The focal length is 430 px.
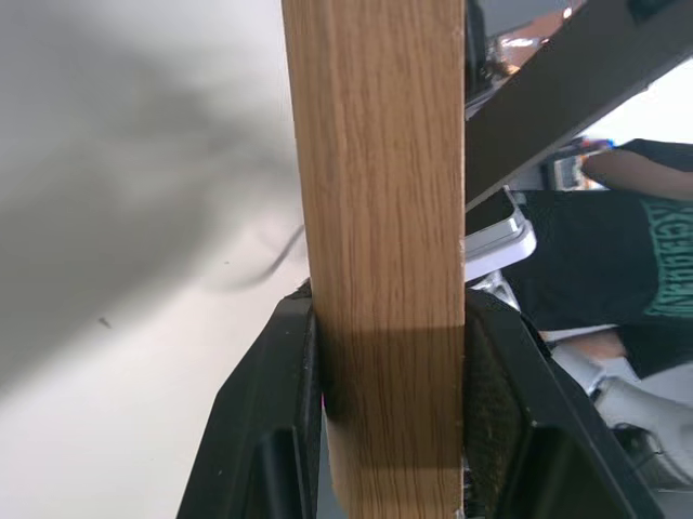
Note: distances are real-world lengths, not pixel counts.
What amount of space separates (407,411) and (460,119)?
0.054 meters

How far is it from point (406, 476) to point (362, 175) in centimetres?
6.0

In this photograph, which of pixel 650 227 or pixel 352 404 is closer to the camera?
pixel 352 404

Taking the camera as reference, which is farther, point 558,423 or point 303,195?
point 303,195

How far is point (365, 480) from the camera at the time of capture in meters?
0.086

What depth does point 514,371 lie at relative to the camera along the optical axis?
0.208 feet

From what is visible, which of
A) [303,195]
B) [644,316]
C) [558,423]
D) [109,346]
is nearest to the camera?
[558,423]

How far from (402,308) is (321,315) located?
0.051 ft

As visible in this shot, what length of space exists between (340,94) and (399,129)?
1.1cm

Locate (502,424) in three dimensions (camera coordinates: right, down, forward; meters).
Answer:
(0.023, 0.024, 0.063)

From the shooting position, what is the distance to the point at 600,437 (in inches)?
2.26

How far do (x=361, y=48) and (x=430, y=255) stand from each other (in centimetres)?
3.6

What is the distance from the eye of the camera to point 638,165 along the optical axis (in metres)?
0.934

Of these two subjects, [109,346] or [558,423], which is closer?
[558,423]

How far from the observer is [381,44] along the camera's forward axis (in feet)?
0.223

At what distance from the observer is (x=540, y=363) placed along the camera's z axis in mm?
65

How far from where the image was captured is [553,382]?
0.062 m

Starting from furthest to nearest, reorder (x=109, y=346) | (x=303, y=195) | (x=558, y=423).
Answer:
(x=109, y=346)
(x=303, y=195)
(x=558, y=423)

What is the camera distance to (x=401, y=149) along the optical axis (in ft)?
0.236

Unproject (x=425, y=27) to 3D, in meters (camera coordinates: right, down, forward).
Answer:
(0.013, -0.038, 0.067)

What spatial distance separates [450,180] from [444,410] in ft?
0.141

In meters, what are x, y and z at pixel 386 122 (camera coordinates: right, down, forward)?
(0.007, -0.023, 0.071)

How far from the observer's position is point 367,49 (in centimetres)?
6.8
